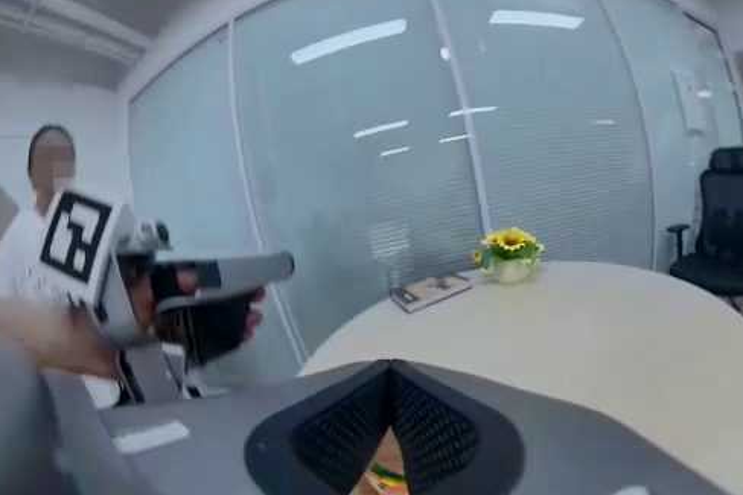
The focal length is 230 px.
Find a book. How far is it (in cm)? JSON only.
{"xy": [413, 297], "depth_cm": 71.0}
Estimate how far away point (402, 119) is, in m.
0.93
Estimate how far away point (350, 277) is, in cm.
108.5
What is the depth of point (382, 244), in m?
1.04
